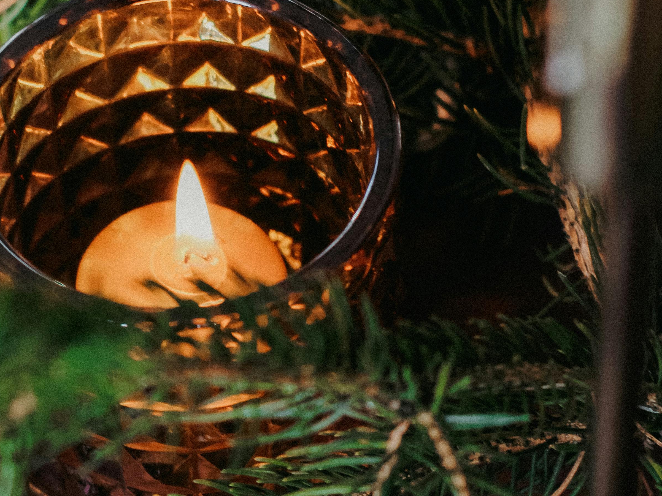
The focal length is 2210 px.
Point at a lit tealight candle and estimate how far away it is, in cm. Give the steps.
Location: (180, 253)
Endpoints: (81, 261), (274, 245)
Size in pixels = sqrt((274 - 81)**2 + (261 - 245)**2) = 194 px
Real size ~ 3.5 cm
Distance = focal length * real size / size in pixels = 2210 * 3.5 / 194 = 39.9 cm
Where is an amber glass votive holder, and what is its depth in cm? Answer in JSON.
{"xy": [165, 112], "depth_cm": 41.3}
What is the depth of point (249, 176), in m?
0.419
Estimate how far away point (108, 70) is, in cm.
39.9
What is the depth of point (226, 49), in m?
0.397
